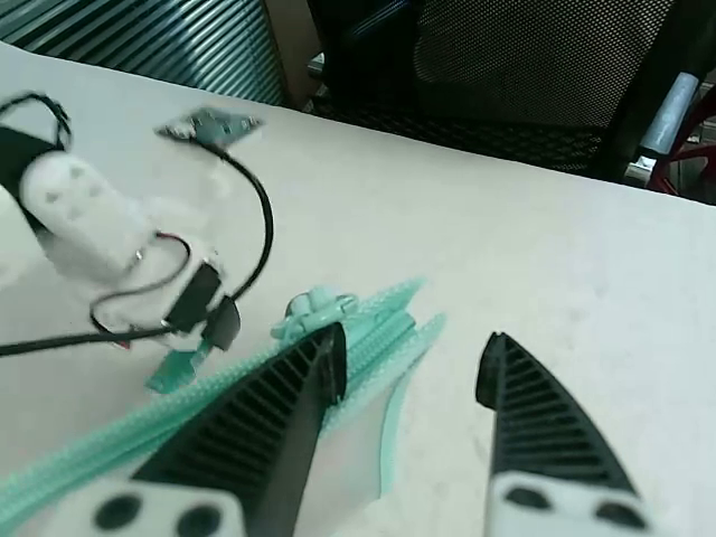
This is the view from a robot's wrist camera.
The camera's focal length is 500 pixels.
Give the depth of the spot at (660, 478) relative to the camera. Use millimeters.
Somewhere near 261 millimeters.
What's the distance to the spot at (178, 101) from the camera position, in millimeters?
Depth: 370 millimeters.
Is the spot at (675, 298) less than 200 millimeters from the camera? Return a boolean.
false
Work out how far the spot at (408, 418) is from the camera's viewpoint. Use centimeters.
It's 27.2 centimeters away.
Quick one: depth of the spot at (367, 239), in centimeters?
32.2 centimeters, roughly.
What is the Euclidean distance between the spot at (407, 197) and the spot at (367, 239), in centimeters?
About 4.2 centimeters.
